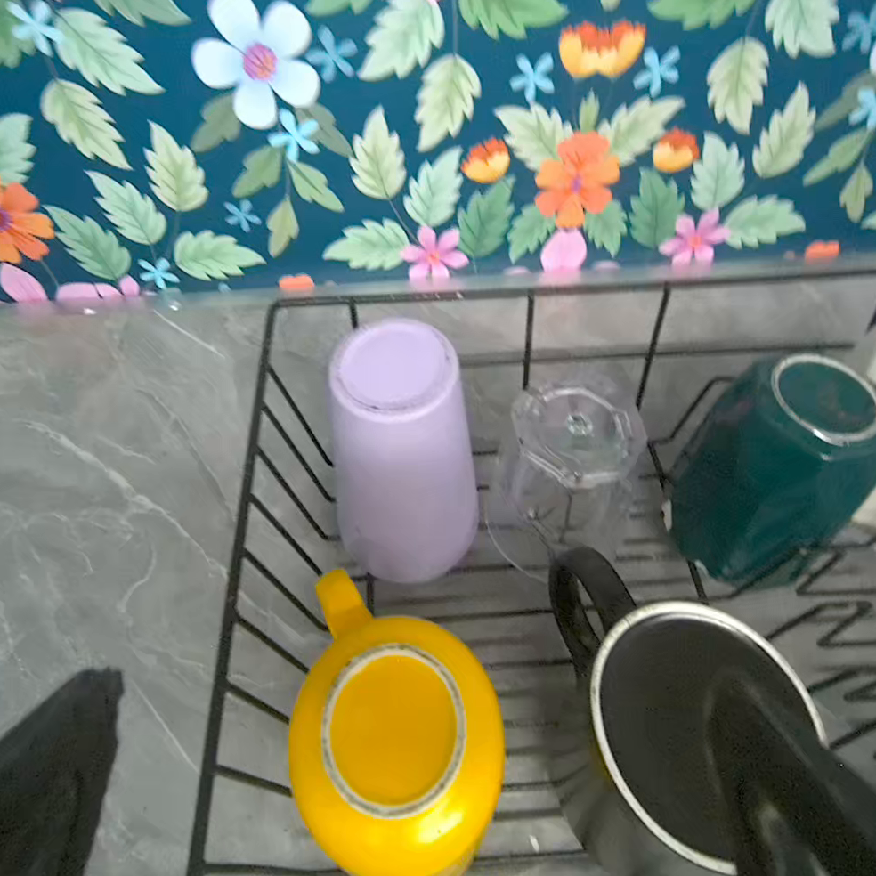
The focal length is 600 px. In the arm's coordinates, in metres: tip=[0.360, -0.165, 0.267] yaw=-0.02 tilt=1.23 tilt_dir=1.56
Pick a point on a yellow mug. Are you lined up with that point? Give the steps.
Yellow mug: at (393, 748)
Going straight down, the gripper lands at: (412, 845)
Offset right in the picture ~ -0.005 m
Offset up in the picture ~ 0.025 m
Picture right, in the arm's axes = (cos(yaw), sin(yaw)) = (cos(-0.02), sin(-0.02)) = (1.000, -0.020)
Picture up, in the arm's axes = (-sin(yaw), cos(yaw)) = (0.020, 1.000)
Move = offset right * picture right + offset up * picture up = -0.005 * (1.000, -0.020) + 0.025 * (0.020, 1.000) = (-0.005, 0.025) m
New position = tip + move = (0.360, -0.165) + (-0.005, 0.025) = (0.355, -0.140) m
Distance to move = sqrt((-0.005)**2 + 0.025**2) = 0.025 m
Lined up (within 0.02 m)? 0.025 >= 0.02, so no
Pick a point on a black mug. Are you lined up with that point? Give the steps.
Black mug: at (656, 703)
Going straight down, the gripper lands at: (412, 845)
Offset right in the picture ~ 0.088 m
Offset up in the picture ~ 0.037 m
Picture right, in the arm's axes = (cos(yaw), sin(yaw)) = (cos(-0.02), sin(-0.02)) = (1.000, -0.020)
Picture up, in the arm's axes = (-sin(yaw), cos(yaw)) = (0.020, 1.000)
Move = offset right * picture right + offset up * picture up = 0.088 * (1.000, -0.020) + 0.037 * (0.020, 1.000) = (0.089, 0.035) m
New position = tip + move = (0.360, -0.165) + (0.089, 0.035) = (0.449, -0.130) m
Distance to move = sqrt(0.089**2 + 0.035**2) = 0.096 m
Lined up (within 0.02 m)? 0.096 >= 0.02, so no
